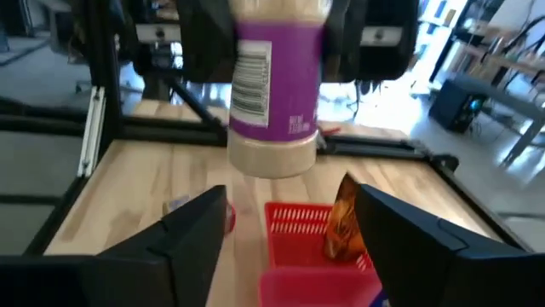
Input: If we only count the gripper's forward direction, how far is the bottle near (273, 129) from the fingertips, in mm?
Output: 15 mm
Input: Lateral shift needed to align the end effector with the orange packet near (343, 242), in mm?
Output: 88 mm to the right
Input: Let me know if the purple label or the red tray near (295, 220) is nearer to the fingertips.
Output: The purple label
Input: How far apart sideways are the gripper tips and the bottle, and in what direction, in mm?
Output: 10 mm to the left
Input: In the end effector frame, what up/down move lines me up with the orange packet, in mm?
Output: 196 mm down
